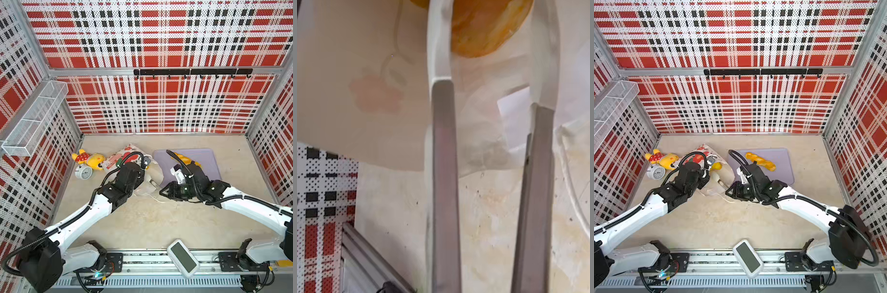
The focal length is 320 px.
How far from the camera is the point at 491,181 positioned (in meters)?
0.324

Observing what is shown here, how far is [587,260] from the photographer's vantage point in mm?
230

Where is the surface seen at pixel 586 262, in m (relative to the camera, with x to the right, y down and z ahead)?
(0.112, 0.085, 0.231)

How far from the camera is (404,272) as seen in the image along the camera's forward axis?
0.463m

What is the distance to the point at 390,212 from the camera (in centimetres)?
50.3

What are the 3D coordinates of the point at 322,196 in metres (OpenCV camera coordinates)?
(-0.230, 0.096, 0.648)

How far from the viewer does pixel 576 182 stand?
0.243 m

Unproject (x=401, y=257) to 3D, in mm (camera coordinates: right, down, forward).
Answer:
(-61, 157, 474)

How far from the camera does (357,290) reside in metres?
0.594

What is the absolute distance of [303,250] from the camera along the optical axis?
2.107 feet

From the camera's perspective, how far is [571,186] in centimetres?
24.6

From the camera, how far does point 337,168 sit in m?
0.655
